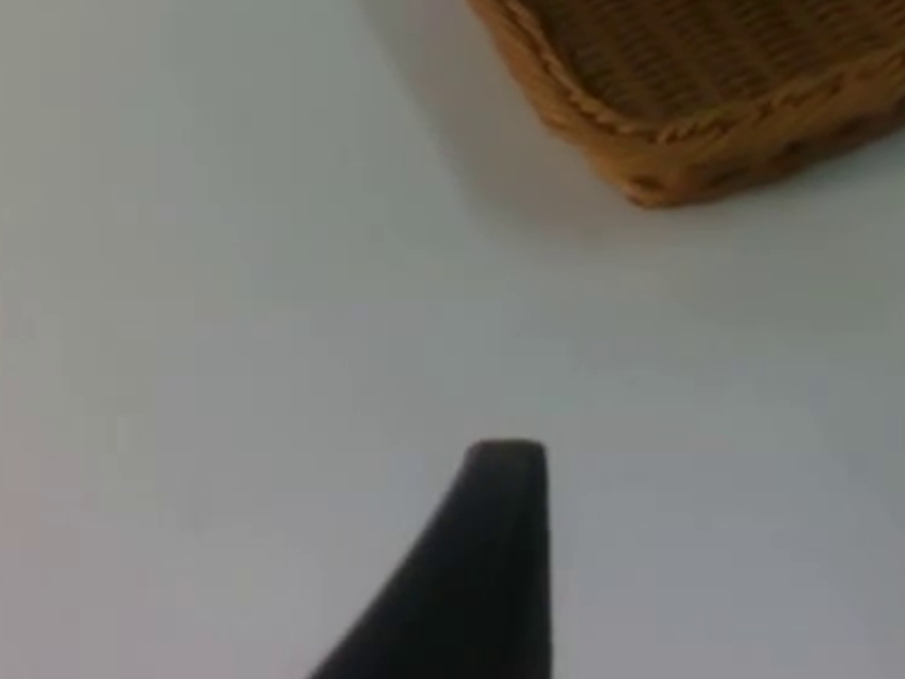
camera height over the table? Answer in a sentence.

The camera is at 393 mm.

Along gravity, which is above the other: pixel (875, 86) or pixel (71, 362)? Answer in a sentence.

Pixel (875, 86) is higher.

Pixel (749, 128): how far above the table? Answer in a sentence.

It's 65 mm up.

